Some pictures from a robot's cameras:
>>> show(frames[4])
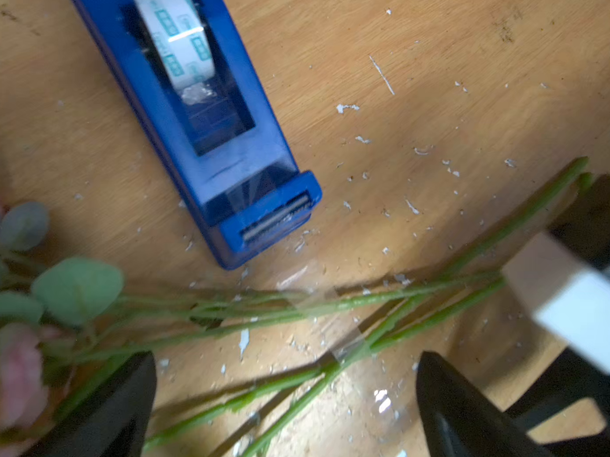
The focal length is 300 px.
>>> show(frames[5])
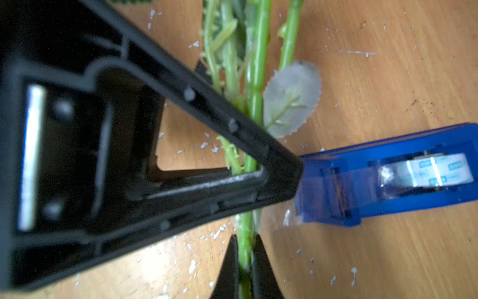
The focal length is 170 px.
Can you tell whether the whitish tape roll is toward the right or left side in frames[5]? right
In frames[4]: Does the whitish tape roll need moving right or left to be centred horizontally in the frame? right
